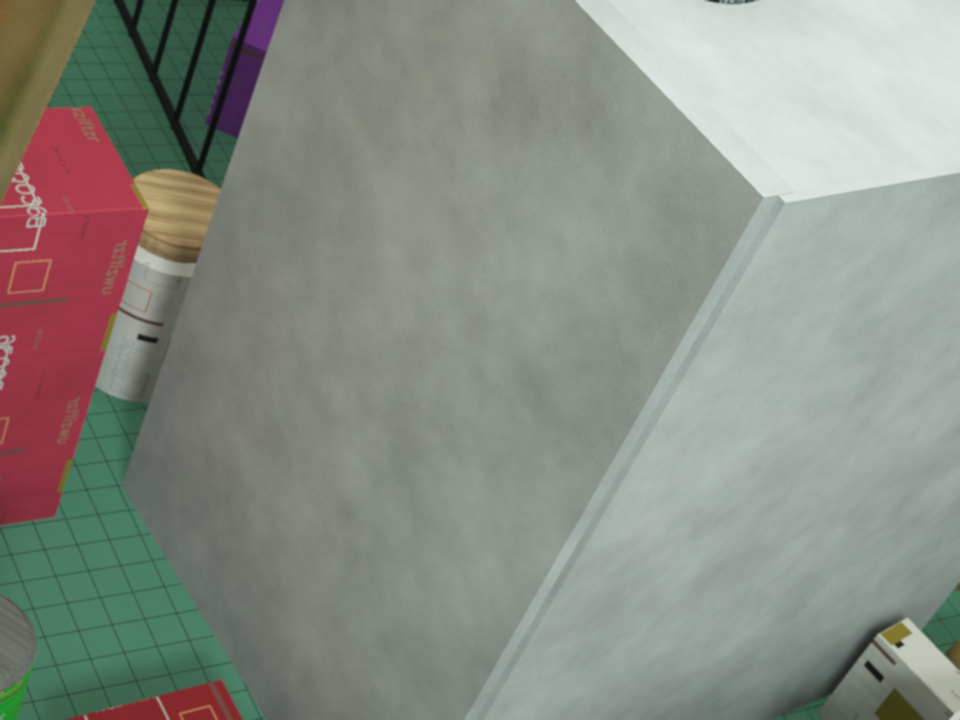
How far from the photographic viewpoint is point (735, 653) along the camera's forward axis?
90.3 cm

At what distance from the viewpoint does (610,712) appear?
861 millimetres

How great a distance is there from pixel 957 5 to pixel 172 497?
1.469ft

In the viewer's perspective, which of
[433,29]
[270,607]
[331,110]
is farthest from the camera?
[270,607]

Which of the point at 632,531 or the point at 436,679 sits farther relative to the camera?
the point at 436,679

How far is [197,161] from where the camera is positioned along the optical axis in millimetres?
1194

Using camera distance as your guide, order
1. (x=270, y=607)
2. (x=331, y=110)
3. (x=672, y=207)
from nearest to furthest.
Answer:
(x=672, y=207), (x=331, y=110), (x=270, y=607)

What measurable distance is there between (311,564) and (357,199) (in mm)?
179

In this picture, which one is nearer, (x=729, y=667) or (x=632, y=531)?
(x=632, y=531)

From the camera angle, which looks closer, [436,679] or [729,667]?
[436,679]

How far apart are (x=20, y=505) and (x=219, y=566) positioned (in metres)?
0.106

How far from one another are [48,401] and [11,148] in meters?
0.262

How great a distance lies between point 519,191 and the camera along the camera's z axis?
0.690 meters

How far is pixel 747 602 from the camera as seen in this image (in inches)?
33.83

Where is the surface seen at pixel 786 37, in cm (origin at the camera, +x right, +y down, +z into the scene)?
(11.4, -12.0, 68.8)

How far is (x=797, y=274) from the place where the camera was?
0.644 meters

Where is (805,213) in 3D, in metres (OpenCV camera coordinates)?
(0.108, -0.049, 0.614)

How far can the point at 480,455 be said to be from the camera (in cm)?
73.6

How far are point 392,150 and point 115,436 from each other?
1.078 ft

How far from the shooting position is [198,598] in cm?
93.4

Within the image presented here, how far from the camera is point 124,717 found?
0.836m

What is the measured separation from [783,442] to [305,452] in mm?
219

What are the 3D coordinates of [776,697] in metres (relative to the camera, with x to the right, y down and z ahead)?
(0.159, 0.181, 0.996)
